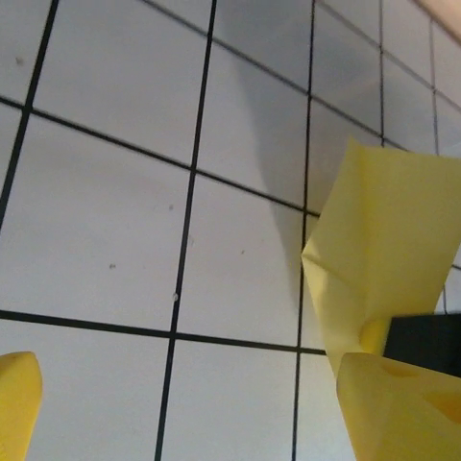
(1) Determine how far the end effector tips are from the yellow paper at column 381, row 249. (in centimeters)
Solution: 21.8
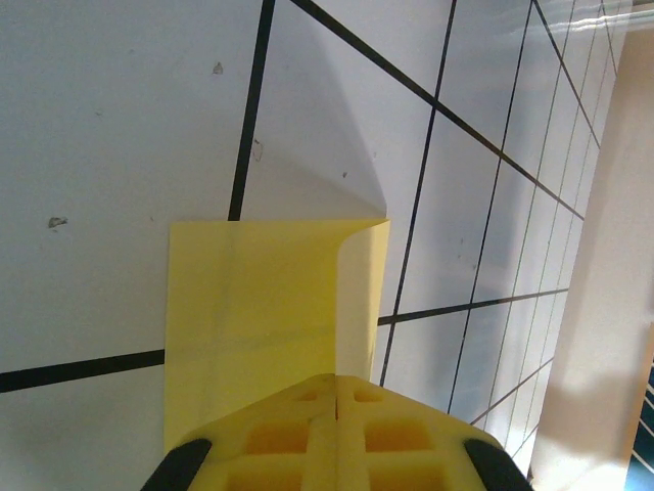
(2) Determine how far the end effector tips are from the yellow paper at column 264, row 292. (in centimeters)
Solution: 4.1
